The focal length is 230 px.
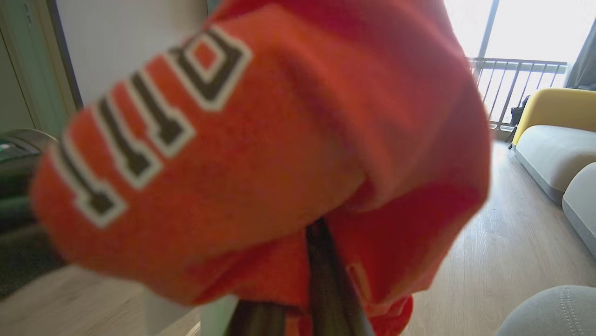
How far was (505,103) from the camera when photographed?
9.392 ft

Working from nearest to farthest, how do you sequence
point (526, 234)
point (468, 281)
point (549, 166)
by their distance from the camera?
point (468, 281), point (526, 234), point (549, 166)

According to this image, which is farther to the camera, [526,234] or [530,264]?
[526,234]

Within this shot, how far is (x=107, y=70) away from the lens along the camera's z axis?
116.9 cm

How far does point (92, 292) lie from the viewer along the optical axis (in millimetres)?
679

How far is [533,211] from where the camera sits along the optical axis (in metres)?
1.213

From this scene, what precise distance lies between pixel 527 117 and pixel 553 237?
5.580ft

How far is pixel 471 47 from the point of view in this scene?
9.231 ft

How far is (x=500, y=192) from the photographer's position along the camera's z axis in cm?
142.7

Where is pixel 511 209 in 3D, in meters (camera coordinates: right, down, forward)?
(1.175, 0.219, 1.235)

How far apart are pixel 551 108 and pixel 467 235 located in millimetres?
1922

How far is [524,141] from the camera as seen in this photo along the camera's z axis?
1.907 m

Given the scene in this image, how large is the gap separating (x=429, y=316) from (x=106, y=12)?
184.6cm

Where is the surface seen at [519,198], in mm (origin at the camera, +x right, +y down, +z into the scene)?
(1340, 176, 1352)

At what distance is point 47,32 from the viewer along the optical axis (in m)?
0.991

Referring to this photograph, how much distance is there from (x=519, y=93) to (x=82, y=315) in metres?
4.194

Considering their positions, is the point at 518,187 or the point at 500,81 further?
the point at 500,81

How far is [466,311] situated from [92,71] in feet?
6.041

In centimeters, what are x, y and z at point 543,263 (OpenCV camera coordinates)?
(95.7, 36.7, 85.5)

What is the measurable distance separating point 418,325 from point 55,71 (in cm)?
179.6

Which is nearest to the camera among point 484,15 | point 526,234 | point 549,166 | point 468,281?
point 468,281

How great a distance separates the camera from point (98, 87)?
116.0 centimetres

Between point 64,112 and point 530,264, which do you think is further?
point 64,112
